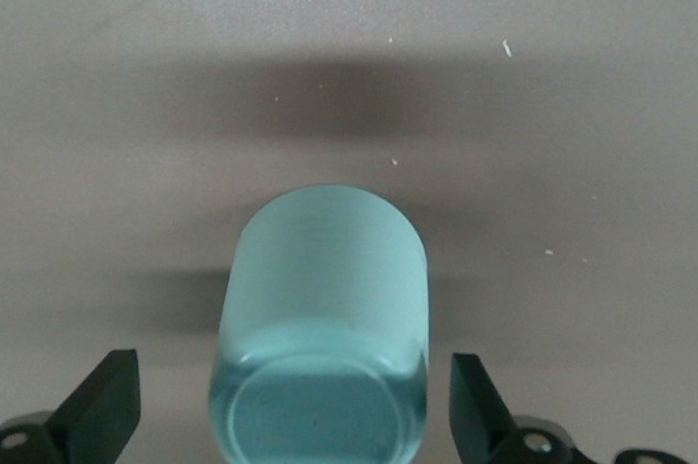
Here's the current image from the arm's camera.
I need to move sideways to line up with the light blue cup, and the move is 0.007 meters right.
